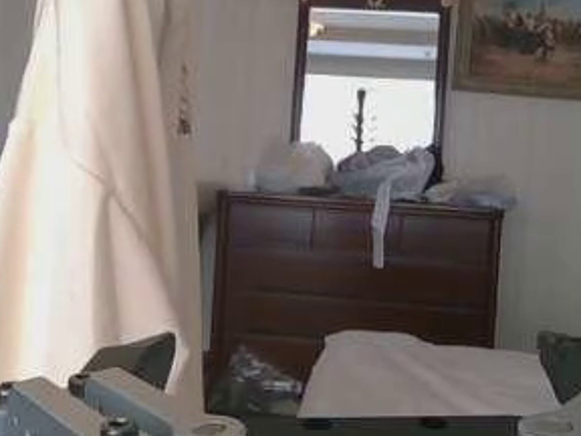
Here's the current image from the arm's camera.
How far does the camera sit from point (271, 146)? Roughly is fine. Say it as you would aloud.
three hundred forty-five centimetres

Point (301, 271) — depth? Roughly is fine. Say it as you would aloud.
three hundred twenty-eight centimetres

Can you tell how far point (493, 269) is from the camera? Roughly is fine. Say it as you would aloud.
three hundred eighteen centimetres

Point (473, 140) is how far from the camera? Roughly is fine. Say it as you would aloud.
three hundred sixty-three centimetres

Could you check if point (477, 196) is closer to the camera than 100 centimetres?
no

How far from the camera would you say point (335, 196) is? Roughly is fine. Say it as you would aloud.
three hundred twenty-nine centimetres

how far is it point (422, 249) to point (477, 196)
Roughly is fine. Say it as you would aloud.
thirty-one centimetres

